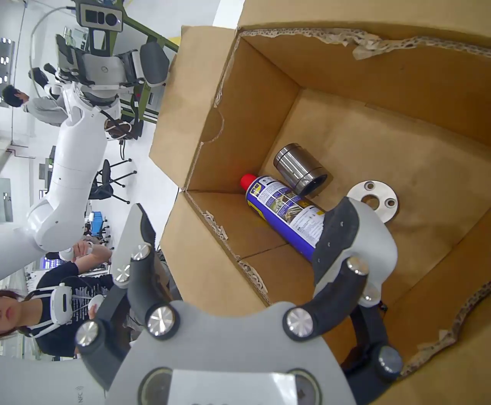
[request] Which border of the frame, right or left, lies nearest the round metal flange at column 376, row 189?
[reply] right
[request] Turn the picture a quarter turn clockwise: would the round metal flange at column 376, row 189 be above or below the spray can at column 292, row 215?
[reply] below
